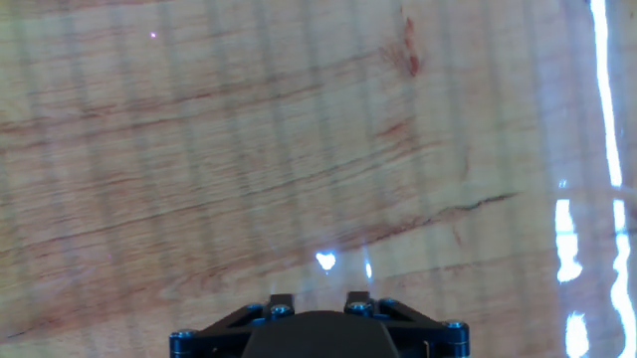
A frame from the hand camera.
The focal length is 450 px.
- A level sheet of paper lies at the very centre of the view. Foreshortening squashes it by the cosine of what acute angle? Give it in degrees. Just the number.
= 6
